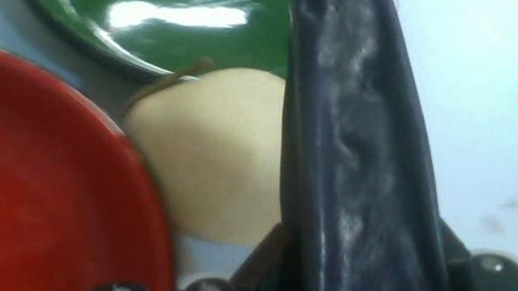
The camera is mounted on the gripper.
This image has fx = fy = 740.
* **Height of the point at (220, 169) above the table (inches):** 2.0
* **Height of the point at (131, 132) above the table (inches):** 1.3
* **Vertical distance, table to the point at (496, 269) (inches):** 6.8
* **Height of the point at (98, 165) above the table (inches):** 1.0
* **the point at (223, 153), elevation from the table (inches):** 2.2
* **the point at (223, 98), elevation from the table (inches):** 2.4
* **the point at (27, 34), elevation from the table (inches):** 0.0
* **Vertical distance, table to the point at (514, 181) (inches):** 0.0
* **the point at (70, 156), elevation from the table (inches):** 0.7
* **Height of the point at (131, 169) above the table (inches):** 1.4
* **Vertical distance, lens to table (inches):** 10.9
